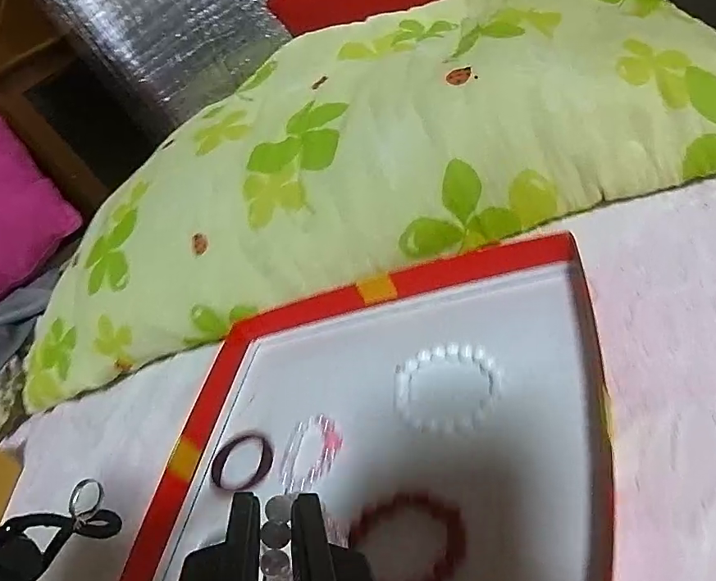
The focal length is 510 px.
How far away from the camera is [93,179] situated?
883 mm

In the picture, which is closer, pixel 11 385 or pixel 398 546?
pixel 398 546

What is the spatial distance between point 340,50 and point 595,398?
0.458 meters

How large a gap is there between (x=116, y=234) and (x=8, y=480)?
1.064ft

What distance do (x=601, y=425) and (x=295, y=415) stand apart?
192 mm

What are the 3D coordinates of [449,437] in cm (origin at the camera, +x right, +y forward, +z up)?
(4.9, 25.3, -7.5)

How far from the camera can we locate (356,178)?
368 millimetres

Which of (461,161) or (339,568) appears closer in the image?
(339,568)

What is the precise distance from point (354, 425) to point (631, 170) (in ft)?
0.837

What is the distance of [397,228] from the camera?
0.360 m

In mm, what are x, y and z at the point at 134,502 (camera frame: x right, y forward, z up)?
(-171, 337, -163)

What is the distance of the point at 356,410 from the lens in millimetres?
297

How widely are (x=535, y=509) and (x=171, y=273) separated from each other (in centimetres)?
35.7

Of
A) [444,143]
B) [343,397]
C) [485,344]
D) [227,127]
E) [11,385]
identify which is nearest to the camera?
[485,344]

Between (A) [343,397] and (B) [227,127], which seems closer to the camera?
(A) [343,397]

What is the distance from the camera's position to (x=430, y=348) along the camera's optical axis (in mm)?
303

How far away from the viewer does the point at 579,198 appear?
12.88 inches

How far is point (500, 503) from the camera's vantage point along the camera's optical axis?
212mm

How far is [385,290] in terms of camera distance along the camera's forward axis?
1.142ft

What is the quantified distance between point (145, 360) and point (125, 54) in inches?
28.64

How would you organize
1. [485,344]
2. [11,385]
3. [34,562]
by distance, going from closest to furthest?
[34,562] → [485,344] → [11,385]

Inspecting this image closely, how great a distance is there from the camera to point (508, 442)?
235mm

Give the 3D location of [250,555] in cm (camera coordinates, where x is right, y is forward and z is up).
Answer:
(-1.9, 8.4, -5.0)
